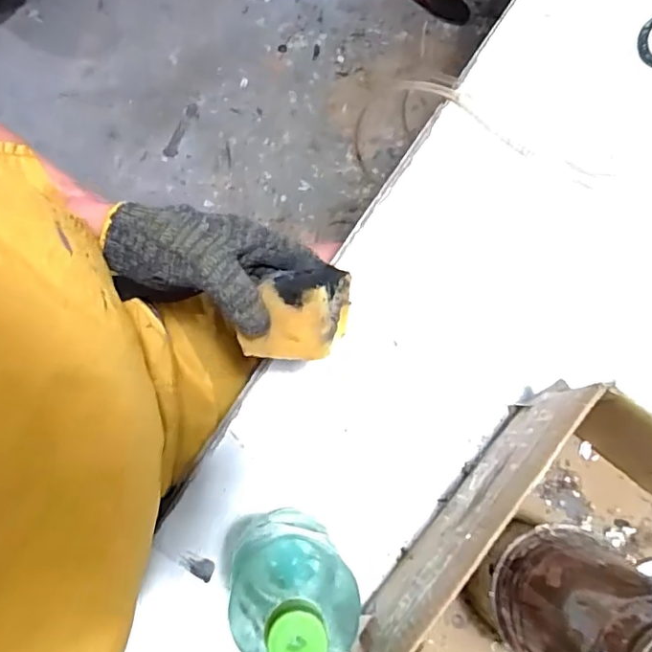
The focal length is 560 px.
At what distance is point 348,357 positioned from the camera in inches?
19.95

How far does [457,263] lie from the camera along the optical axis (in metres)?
0.539

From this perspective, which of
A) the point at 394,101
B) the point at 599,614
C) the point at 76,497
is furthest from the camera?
the point at 394,101

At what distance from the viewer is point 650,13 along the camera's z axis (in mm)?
600

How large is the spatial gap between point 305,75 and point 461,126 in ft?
3.739

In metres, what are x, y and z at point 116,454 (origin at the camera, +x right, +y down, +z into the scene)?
(-0.105, 0.064, 0.277)

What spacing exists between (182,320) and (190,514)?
0.196m

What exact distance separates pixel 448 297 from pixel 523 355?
0.085 m

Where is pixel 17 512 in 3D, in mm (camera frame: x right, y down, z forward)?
(-120, 72, 215)

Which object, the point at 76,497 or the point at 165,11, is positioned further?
the point at 165,11

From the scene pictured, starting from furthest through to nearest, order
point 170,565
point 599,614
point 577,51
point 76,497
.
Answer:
point 577,51, point 170,565, point 599,614, point 76,497

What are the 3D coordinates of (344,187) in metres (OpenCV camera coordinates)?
(0.047, -0.373, 1.466)

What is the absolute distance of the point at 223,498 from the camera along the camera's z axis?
1.566 feet

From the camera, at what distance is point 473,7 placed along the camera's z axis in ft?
5.559

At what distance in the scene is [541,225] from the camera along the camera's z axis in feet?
1.795

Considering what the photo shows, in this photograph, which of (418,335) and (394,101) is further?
(394,101)

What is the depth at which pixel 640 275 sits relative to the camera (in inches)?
21.51

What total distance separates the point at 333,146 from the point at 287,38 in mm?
383

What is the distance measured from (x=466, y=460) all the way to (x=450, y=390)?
0.061 m

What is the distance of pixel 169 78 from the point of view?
1.502 m

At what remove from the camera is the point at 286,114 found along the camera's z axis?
1505 mm

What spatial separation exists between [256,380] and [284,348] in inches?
5.45
